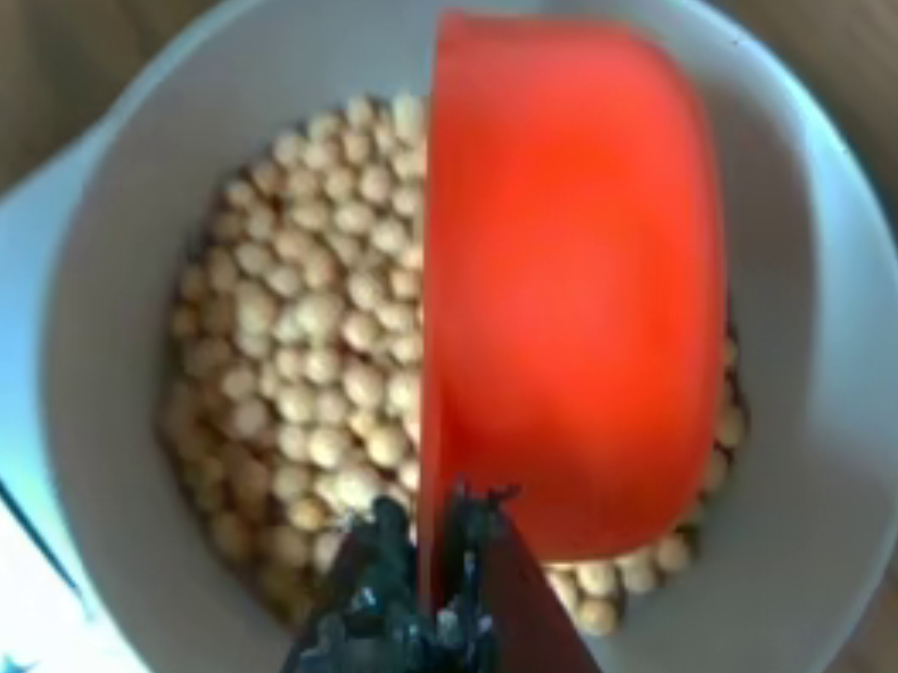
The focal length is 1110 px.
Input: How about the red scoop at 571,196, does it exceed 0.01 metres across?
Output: yes
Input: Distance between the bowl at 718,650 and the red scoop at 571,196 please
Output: 0.084 metres
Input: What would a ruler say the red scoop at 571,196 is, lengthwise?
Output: 0.057 metres
